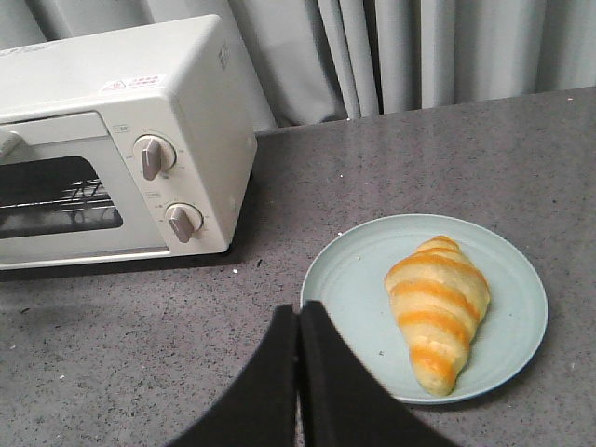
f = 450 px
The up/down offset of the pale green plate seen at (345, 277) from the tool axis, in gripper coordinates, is 143mm down.
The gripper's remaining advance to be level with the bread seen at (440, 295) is 212mm.
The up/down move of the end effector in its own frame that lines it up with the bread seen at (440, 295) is 115mm down.
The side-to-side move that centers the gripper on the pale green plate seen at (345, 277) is 46mm to the right.
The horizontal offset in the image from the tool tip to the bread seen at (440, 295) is 111mm to the right.
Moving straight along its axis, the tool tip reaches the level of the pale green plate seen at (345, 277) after 295mm.
